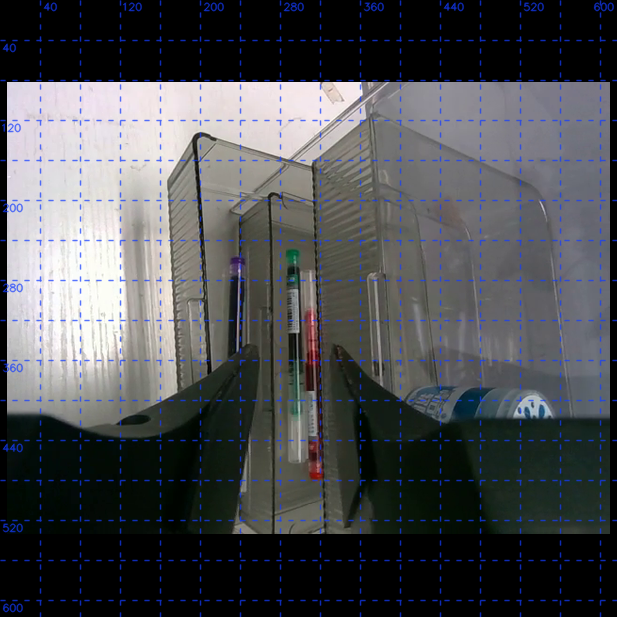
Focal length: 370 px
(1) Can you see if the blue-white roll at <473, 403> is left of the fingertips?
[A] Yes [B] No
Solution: B
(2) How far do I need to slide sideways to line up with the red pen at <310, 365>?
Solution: 0.7 cm to the right
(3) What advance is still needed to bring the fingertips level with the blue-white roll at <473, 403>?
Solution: 0.8 cm
